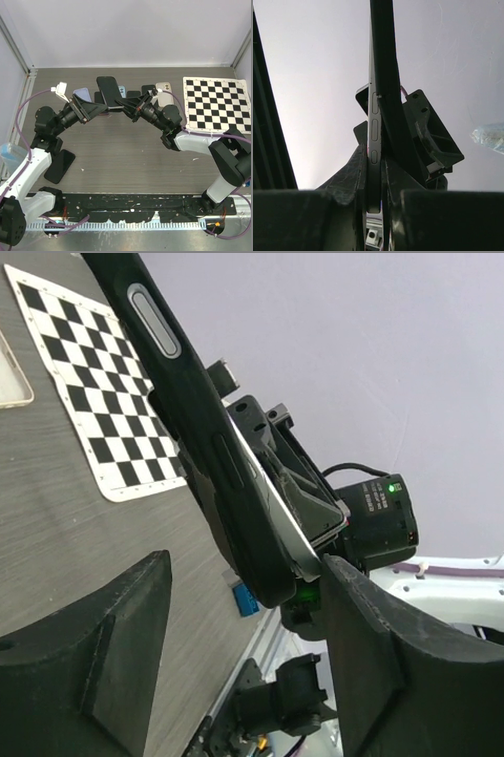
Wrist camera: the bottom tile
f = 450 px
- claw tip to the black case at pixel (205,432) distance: 4.6 cm
